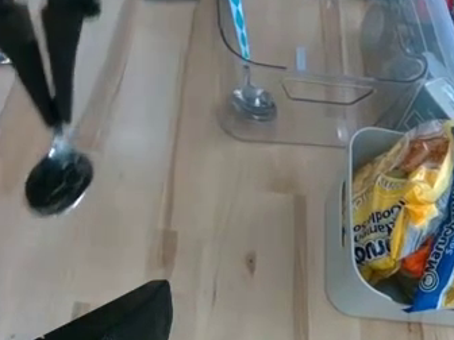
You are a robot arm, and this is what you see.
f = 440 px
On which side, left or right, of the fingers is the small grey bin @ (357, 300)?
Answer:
Right
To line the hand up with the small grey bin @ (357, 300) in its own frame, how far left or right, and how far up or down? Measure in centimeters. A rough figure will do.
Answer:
4 centimeters right and 11 centimeters down
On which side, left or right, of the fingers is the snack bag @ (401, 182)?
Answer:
Right
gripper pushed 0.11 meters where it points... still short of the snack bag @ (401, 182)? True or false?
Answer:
True
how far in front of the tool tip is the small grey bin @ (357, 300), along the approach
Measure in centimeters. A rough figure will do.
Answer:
Approximately 19 centimeters
